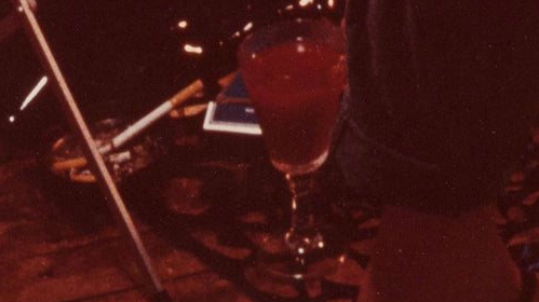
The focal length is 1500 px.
Seen from the camera, the stemmed glass lies at a depth of 96.5 cm.
At its longest, the glass foot base measures roughly 6.3 cm.
The estimated width of the glass stem is 1.6 cm.
Measured point to point, the glass foot base near <292, 268> and the glass stem near <304, 216> are 3.5 cm apart.
